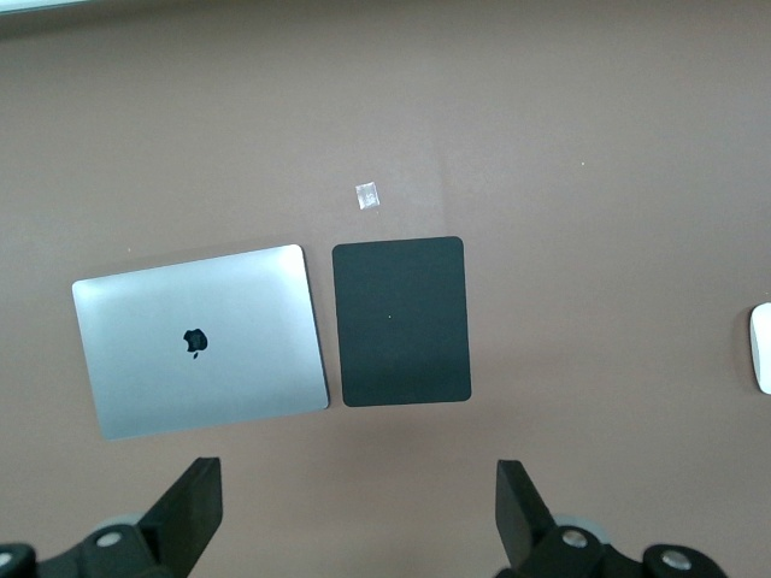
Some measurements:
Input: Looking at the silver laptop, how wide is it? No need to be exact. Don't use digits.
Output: Twenty-one centimetres
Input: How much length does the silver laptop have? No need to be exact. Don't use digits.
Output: Thirty-one centimetres
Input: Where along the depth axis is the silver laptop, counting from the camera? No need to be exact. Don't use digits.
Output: Fifty-nine centimetres
